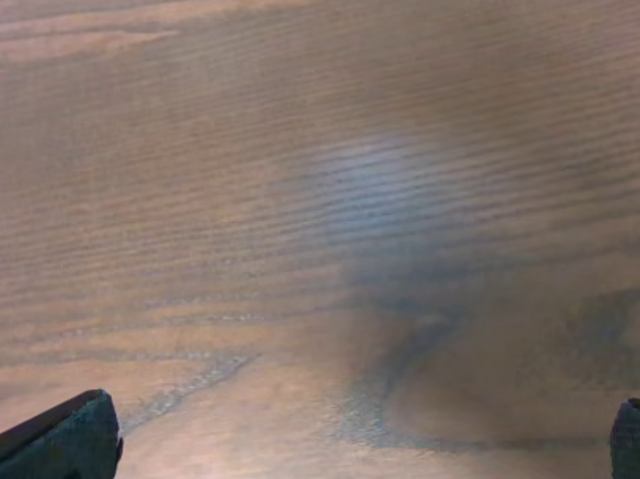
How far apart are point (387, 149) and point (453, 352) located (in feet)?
0.31

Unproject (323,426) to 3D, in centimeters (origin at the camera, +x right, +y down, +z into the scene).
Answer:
(0.2, 7.3, 19.6)

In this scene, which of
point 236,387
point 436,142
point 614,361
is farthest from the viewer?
point 436,142

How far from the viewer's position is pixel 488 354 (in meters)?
0.19

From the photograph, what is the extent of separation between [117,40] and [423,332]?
0.23 m

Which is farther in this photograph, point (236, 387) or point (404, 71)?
point (404, 71)

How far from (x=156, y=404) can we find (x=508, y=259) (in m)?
0.16

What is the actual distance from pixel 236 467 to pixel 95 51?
230 millimetres

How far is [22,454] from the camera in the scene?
75 millimetres

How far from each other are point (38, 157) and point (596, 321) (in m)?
0.27

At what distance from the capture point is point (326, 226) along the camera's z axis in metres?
0.23

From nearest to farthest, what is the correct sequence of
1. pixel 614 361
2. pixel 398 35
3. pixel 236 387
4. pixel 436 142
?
pixel 614 361, pixel 236 387, pixel 436 142, pixel 398 35

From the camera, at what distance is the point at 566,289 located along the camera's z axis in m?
0.20

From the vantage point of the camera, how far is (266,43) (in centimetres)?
26.9

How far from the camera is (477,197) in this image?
0.22 metres

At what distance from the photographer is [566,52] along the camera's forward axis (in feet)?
0.77

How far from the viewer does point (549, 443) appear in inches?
7.01

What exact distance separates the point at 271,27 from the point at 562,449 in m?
0.24

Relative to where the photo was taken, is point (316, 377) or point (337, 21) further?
point (337, 21)

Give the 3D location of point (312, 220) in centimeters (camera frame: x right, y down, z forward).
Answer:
(-0.3, -0.8, 22.8)

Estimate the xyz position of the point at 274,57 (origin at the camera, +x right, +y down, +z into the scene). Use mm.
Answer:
(-23, -93, 265)

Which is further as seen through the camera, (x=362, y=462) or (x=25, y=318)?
(x=25, y=318)

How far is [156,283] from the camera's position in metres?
0.23
